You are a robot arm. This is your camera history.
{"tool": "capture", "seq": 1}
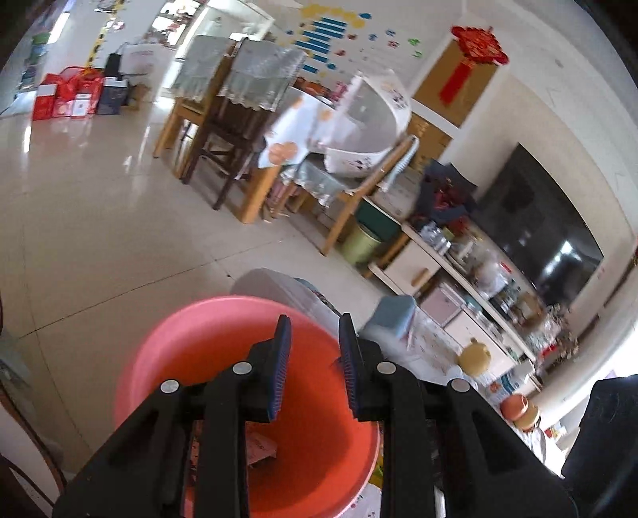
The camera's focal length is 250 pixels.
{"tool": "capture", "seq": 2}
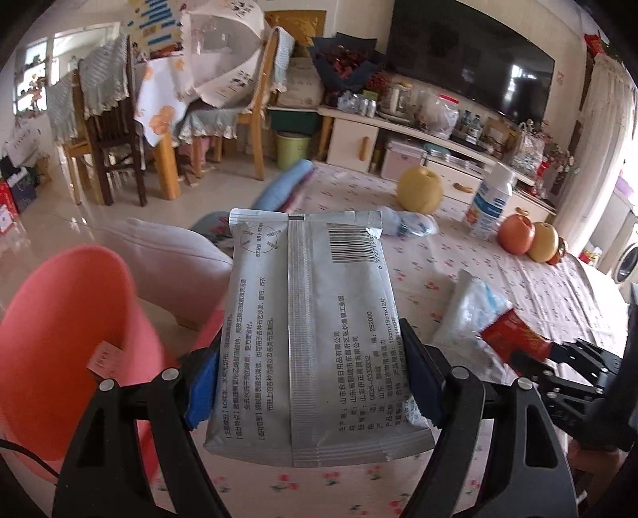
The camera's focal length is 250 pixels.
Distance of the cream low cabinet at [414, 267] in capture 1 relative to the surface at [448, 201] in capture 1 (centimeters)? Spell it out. Forty-six centimetres
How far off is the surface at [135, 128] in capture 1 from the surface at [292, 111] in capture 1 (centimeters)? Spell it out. One hundred seventy-four centimetres
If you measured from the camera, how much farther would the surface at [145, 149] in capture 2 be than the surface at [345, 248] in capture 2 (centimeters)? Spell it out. Eighty-five centimetres
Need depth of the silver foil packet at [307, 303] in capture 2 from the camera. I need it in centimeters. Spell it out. Ten centimetres
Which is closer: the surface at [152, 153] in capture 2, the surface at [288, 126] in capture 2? The surface at [152, 153] in capture 2
